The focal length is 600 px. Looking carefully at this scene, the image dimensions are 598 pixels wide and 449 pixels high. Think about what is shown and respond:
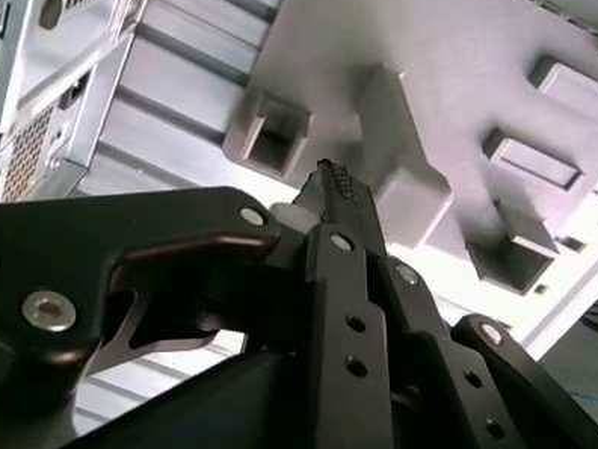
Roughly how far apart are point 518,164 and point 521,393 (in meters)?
0.265

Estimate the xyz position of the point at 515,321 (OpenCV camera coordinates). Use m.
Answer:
(0.156, 0.070, 0.431)

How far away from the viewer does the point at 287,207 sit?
0.141 meters

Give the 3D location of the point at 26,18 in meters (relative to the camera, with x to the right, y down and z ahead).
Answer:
(-0.076, -0.057, 0.165)

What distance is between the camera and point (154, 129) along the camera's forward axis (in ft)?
1.192

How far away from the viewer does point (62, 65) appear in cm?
21.8

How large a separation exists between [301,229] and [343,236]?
0.013 m

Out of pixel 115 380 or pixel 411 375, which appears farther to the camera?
pixel 115 380

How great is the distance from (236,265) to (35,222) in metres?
0.037

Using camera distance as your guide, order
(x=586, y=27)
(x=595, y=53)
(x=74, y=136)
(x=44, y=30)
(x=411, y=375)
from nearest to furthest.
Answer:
1. (x=411, y=375)
2. (x=44, y=30)
3. (x=586, y=27)
4. (x=595, y=53)
5. (x=74, y=136)

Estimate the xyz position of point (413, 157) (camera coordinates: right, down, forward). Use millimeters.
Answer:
(43, -25, 229)

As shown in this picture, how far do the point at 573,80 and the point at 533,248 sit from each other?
0.311 feet

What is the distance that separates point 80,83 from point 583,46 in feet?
0.885

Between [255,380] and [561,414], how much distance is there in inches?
2.25

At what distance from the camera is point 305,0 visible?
319 millimetres

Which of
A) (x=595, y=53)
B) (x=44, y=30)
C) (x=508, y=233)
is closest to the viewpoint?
(x=44, y=30)

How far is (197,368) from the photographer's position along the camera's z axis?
0.466m

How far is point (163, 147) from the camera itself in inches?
14.56

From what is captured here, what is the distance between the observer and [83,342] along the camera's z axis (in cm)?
7.3

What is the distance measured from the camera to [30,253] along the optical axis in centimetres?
8.2

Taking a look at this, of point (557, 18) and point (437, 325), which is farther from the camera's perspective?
point (557, 18)

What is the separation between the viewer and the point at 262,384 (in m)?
0.085
